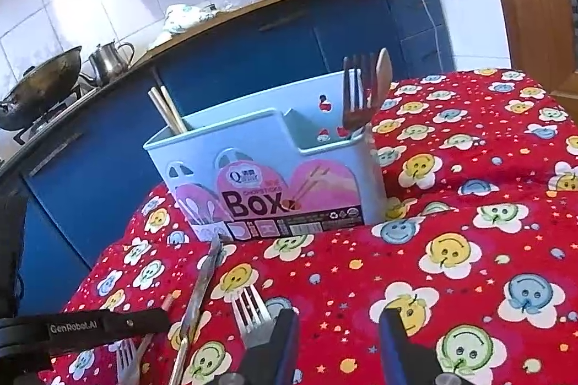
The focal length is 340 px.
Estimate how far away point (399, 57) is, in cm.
113.2
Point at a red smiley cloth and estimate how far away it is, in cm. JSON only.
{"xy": [511, 254], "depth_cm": 18.9}
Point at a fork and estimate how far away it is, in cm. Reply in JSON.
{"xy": [358, 70], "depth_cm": 18.6}
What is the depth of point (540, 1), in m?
0.88
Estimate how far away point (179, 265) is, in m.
0.29
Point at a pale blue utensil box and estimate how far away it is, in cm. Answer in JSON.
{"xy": [266, 165], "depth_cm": 23.9}
